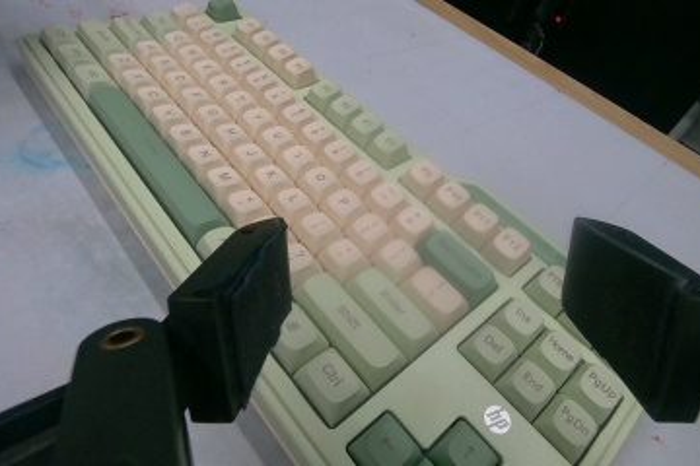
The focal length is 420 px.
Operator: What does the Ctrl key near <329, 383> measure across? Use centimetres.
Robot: 1.7 centimetres.
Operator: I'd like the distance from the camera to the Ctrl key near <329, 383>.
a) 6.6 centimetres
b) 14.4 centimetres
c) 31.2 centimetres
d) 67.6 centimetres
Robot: b
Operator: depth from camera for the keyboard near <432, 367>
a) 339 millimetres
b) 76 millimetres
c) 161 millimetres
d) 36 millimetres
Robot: c
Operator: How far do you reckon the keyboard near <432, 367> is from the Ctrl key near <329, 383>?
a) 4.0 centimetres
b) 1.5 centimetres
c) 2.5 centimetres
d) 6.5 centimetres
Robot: a
